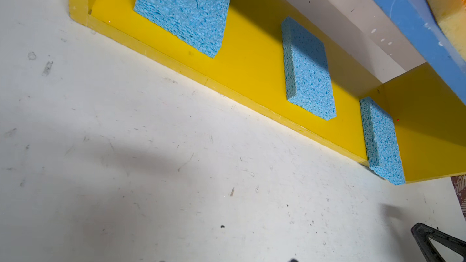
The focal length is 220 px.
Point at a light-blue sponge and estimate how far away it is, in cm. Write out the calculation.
Pixel: (379, 132)
Edge pixels: (372, 99), (388, 180)
Size in the image = √((388 - 372)² + (180 - 99)²) = 83 px
Actual size ≈ 12.6 cm
Distance from the camera = focal length · actual size / size in the image = 220 · 12.6 / 83 = 33.4 cm
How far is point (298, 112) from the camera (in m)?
0.26
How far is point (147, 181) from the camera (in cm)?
15.7
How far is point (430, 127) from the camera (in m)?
0.37
